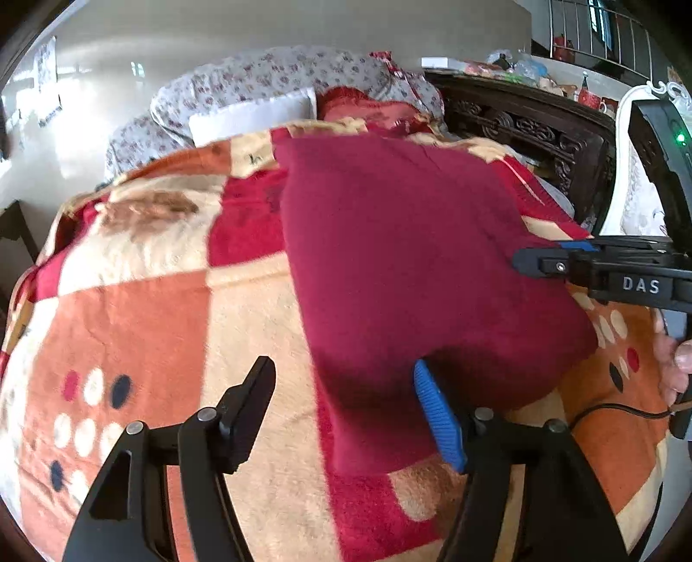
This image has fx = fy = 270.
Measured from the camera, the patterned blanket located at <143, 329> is 19.2cm away.
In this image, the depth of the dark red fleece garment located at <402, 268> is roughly 14.2cm.
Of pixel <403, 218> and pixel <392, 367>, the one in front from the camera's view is pixel <392, 367>.
